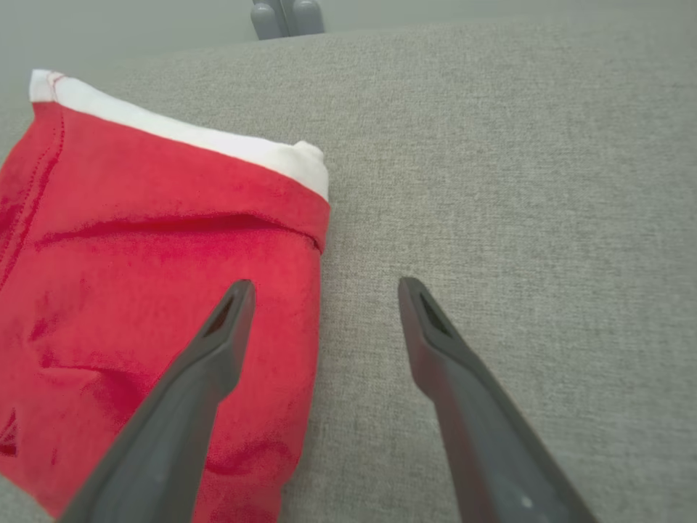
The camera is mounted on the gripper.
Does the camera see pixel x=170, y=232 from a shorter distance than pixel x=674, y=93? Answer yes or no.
Yes.
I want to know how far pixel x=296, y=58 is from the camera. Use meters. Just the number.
0.253
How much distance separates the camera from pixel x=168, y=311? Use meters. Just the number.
0.141
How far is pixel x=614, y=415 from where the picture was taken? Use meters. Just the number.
0.133
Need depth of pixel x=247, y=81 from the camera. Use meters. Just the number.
0.244
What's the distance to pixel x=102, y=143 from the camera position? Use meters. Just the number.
0.142
